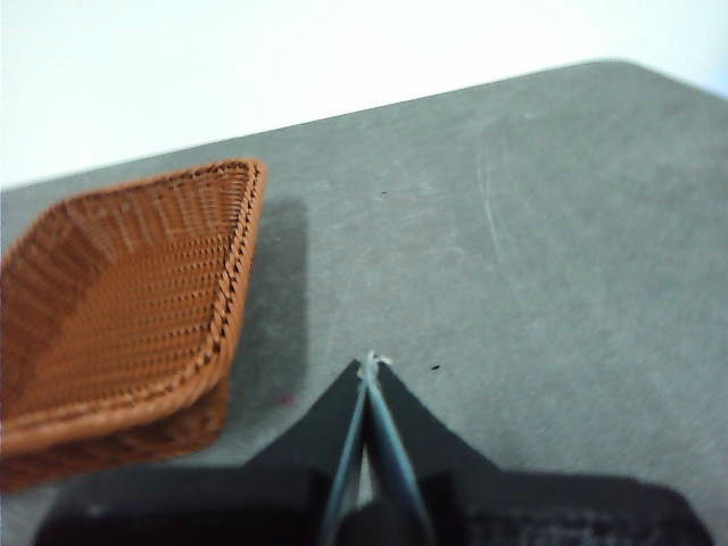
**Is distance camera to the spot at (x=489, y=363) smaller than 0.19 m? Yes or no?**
No

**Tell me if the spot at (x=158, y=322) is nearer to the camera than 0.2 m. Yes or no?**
No

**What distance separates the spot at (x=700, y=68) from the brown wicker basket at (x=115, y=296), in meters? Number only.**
0.815

